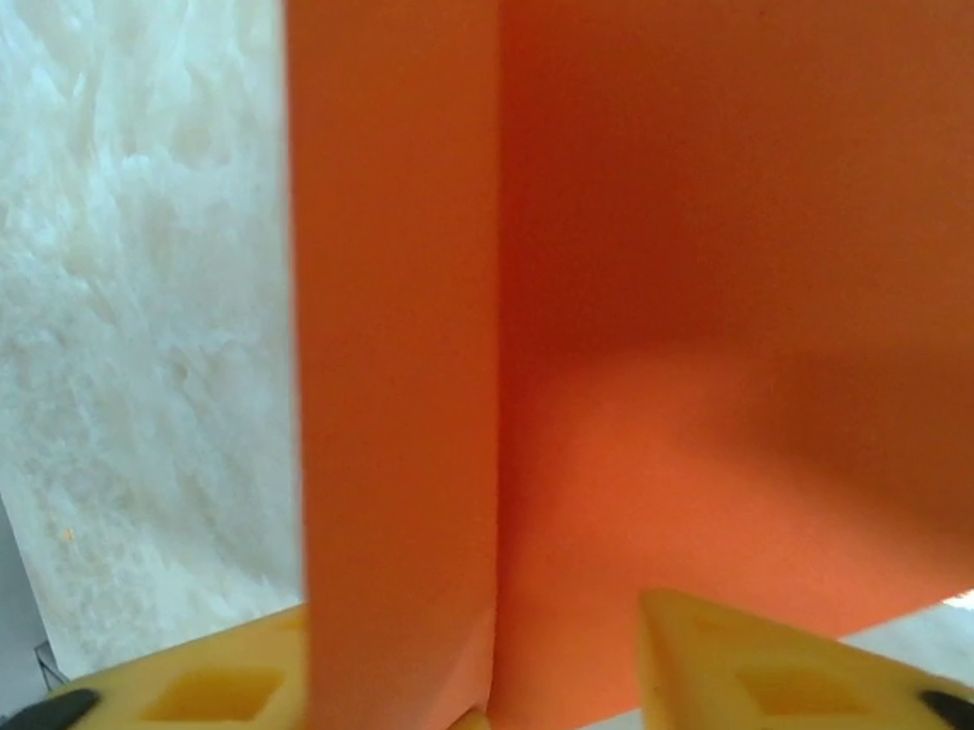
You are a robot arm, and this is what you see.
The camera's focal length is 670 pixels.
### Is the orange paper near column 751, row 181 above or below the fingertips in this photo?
above

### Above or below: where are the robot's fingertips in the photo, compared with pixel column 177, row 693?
above

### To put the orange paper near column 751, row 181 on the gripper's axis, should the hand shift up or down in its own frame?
up

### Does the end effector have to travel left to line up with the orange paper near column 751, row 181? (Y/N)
N

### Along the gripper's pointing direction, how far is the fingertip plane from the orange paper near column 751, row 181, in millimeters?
37

